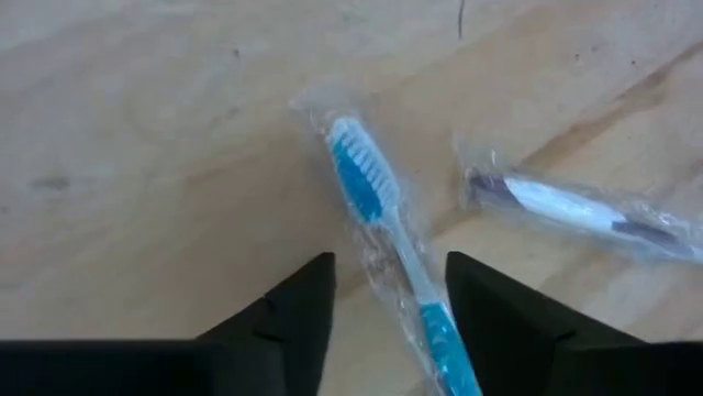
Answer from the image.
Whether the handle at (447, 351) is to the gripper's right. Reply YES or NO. YES
